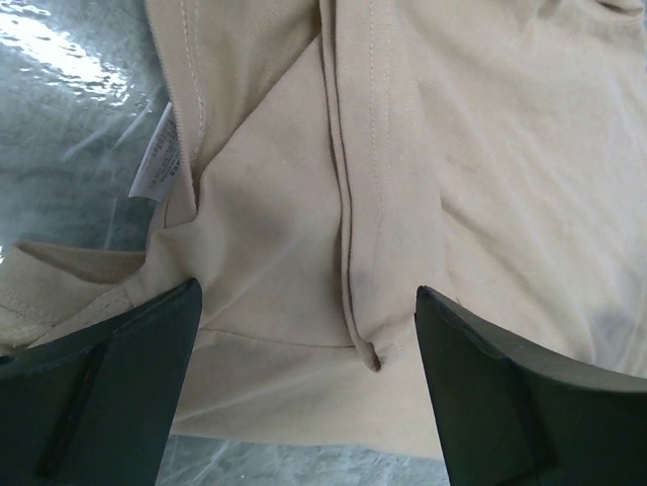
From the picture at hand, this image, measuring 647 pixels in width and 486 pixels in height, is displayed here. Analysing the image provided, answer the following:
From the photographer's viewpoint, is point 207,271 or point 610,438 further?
point 207,271

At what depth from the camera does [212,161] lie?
150 millimetres

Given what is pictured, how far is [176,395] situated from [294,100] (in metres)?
0.119

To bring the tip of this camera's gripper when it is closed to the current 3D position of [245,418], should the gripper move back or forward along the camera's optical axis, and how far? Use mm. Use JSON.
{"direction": "forward", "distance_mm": 38}

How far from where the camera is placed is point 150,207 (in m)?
0.145

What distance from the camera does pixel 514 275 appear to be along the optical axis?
274mm

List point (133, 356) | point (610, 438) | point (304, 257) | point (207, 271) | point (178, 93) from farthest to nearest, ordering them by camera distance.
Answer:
point (304, 257), point (207, 271), point (178, 93), point (133, 356), point (610, 438)

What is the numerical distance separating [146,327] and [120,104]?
77mm

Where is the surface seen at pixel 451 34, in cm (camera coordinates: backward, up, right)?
(-19.8, 10.6, 6.5)

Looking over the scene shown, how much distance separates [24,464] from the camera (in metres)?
0.066

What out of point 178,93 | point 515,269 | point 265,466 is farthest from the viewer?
point 515,269

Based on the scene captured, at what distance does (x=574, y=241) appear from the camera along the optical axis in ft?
1.020

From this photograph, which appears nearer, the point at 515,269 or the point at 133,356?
the point at 133,356

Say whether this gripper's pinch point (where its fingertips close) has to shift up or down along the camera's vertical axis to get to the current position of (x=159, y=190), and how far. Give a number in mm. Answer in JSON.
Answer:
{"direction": "up", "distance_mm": 38}

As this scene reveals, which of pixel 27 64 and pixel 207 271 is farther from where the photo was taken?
pixel 207 271

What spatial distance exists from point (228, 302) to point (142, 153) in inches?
2.66

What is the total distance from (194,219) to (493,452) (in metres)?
0.117

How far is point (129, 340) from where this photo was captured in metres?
0.096

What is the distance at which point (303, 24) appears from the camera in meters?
0.159

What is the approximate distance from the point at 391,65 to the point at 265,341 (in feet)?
0.454

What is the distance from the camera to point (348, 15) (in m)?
0.161

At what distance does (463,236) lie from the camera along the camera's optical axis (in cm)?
24.1

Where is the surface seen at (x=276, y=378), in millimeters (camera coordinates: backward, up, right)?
(-186, -62, -21)

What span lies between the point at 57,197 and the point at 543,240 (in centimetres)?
29.5

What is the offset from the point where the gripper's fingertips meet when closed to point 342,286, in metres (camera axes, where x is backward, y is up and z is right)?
(-0.043, -0.002, 0.016)

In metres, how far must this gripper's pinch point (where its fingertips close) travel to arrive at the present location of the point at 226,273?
0.037

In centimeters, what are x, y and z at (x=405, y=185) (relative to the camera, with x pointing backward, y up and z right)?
(-19.8, 3.0, 4.2)
